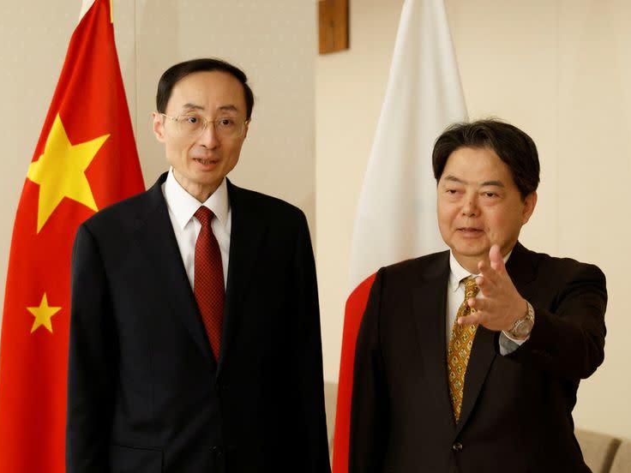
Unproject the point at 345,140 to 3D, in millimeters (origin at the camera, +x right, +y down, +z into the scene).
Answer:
(181, -590, 4731)

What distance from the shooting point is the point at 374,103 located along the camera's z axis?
454cm

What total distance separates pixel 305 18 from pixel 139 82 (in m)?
0.73

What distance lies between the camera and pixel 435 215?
2.66 m

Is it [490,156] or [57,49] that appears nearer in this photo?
[490,156]

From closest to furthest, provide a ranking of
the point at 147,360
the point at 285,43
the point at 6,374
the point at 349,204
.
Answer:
1. the point at 147,360
2. the point at 6,374
3. the point at 285,43
4. the point at 349,204

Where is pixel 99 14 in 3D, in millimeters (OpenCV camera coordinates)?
(-748, -769, 2678)

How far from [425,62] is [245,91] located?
92 cm

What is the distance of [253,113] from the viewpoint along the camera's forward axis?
3.08 m

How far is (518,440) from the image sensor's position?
1742mm

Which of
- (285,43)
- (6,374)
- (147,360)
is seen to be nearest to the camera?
(147,360)

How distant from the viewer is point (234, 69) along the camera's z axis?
1977mm

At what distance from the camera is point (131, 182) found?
8.92 ft

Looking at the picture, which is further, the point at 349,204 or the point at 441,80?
the point at 349,204

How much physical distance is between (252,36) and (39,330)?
140 centimetres

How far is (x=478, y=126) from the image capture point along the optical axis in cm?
191

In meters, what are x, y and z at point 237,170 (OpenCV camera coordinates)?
(-0.31, -0.26, 3.08)

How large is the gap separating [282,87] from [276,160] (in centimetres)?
30

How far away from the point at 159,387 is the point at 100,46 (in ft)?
4.58

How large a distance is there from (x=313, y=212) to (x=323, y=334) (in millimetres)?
1827

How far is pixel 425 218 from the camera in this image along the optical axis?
2652 mm

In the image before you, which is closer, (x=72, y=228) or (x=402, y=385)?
(x=402, y=385)

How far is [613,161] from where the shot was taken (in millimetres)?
3355
